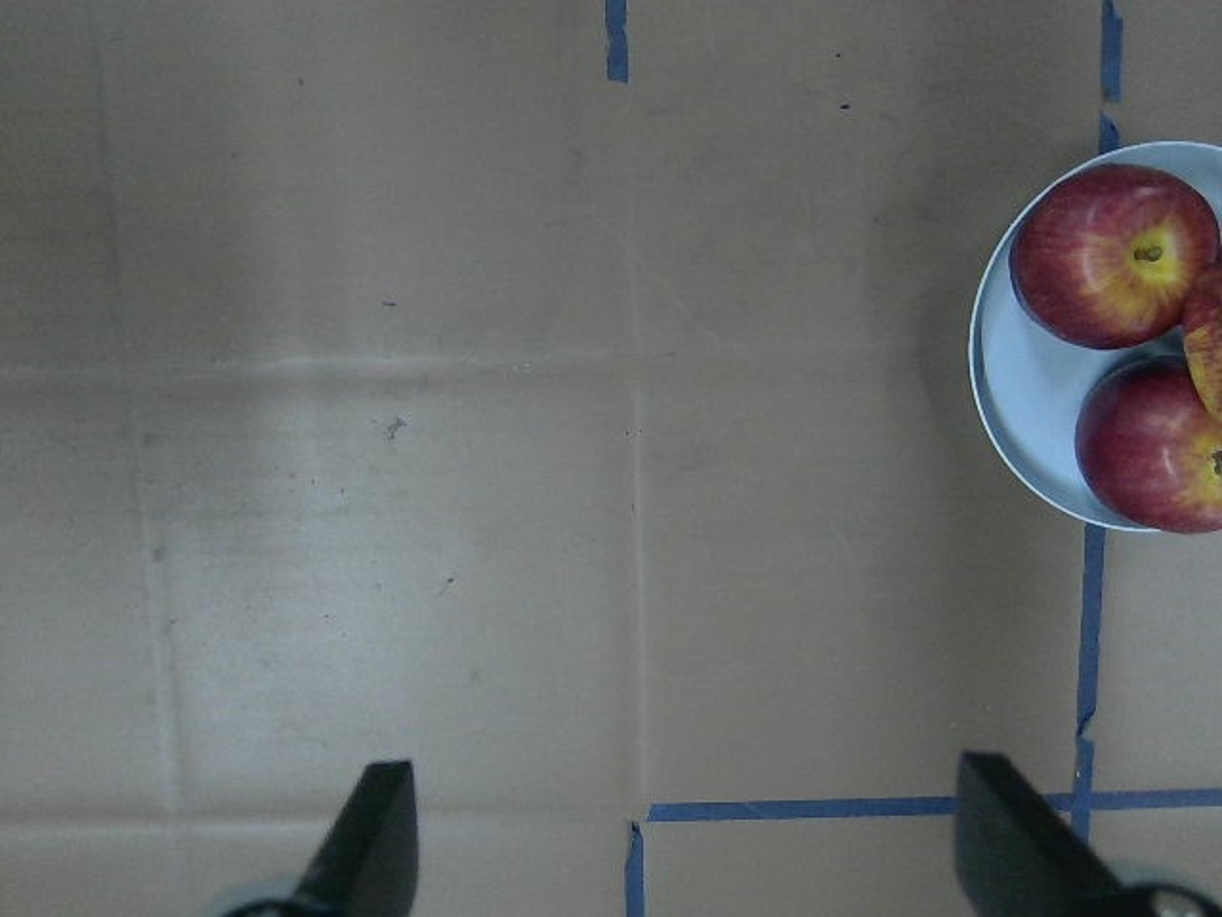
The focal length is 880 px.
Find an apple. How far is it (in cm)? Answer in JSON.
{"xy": [1110, 253], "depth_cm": 35.9}
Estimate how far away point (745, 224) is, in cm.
42.7
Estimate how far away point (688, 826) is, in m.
0.466
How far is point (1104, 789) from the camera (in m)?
0.463
